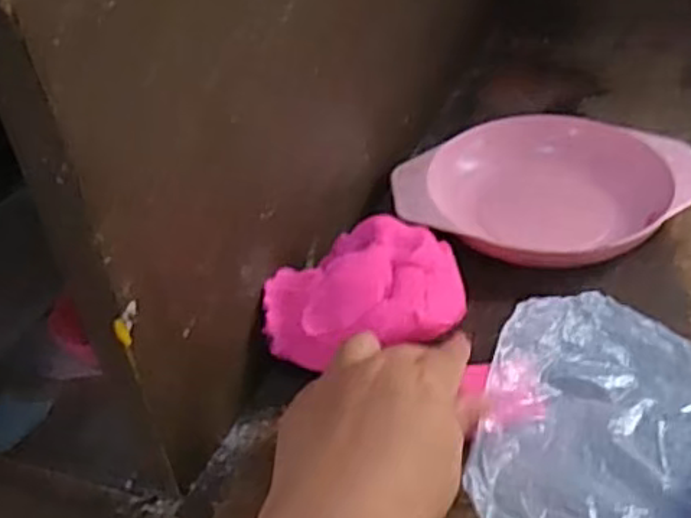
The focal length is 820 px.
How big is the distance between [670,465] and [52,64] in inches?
11.95

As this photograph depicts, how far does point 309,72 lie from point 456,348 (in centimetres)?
15.5

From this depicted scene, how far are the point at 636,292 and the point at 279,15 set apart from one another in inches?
9.77

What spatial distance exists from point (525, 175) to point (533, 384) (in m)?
0.18

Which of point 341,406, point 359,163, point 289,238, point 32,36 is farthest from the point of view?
point 359,163

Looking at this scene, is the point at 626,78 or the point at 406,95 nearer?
the point at 406,95

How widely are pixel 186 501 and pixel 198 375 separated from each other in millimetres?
60

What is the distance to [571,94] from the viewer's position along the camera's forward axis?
63.9 cm

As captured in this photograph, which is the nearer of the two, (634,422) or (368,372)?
(368,372)

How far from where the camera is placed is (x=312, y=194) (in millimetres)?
447

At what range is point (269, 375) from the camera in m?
0.43

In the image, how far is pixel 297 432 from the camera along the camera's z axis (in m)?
0.32

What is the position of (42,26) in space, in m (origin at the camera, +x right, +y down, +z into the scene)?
(-0.087, -0.067, 0.243)

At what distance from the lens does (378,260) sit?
0.41 m

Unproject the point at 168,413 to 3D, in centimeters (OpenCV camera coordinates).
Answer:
(-7.6, 6.7, 35.5)

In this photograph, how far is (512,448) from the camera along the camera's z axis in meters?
0.38

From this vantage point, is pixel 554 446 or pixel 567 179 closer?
pixel 554 446

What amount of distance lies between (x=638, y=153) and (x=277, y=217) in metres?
0.25

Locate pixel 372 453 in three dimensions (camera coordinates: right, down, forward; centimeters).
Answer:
(1.0, 7.1, 29.7)

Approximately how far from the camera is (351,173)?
0.49 m

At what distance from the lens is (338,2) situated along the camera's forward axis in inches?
17.02

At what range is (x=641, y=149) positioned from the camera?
1.700 ft

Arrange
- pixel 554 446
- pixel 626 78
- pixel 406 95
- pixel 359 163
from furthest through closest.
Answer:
pixel 626 78 → pixel 406 95 → pixel 359 163 → pixel 554 446
